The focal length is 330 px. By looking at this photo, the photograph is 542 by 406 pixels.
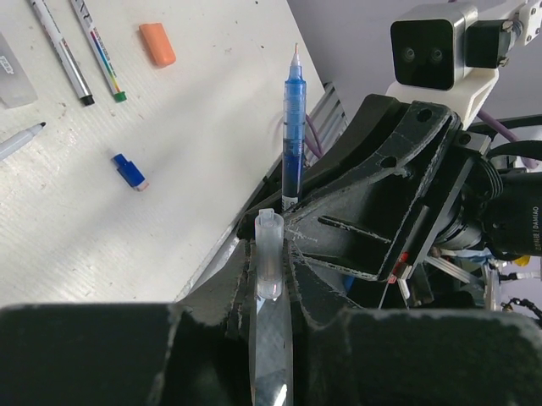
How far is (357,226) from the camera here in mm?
179

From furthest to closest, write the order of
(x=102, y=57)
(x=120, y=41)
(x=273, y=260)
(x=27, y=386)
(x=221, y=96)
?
(x=221, y=96)
(x=120, y=41)
(x=102, y=57)
(x=273, y=260)
(x=27, y=386)

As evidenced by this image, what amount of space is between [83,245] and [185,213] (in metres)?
0.114

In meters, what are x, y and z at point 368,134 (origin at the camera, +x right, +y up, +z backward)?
(0.055, 0.040, -0.187)

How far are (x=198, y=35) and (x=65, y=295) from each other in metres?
0.326

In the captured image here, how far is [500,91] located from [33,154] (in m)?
0.668

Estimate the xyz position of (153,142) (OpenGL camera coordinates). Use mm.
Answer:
(-125, 68, -351)

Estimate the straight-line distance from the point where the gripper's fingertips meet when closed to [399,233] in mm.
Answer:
78

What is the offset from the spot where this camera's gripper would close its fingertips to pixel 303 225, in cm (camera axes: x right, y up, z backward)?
(1.5, 0.9, -0.9)

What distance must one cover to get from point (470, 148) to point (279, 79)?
1.341 ft

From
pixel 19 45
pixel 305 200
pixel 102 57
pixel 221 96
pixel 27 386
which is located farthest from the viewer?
pixel 221 96

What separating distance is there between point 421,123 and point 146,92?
0.931ft

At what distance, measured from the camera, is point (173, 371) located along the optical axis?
0.038 meters

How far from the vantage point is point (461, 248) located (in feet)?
0.845

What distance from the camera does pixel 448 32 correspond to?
0.577 ft

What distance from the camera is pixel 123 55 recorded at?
32.9 centimetres

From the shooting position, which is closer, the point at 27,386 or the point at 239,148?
the point at 27,386

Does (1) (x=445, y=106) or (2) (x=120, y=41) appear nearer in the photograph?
(1) (x=445, y=106)

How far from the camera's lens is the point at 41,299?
265mm

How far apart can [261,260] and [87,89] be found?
259mm

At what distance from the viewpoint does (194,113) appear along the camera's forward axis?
15.58 inches

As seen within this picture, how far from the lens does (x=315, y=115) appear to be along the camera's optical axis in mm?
619

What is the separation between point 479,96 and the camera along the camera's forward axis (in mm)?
188

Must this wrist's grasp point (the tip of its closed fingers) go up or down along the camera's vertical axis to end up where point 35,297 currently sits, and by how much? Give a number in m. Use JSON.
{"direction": "down", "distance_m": 0.055}

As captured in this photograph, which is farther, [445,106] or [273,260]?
[445,106]

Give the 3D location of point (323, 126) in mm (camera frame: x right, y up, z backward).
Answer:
(99, 154, -637)

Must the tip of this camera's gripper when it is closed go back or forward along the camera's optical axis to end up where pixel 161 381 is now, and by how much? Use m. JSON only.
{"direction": "back", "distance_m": 0.116}
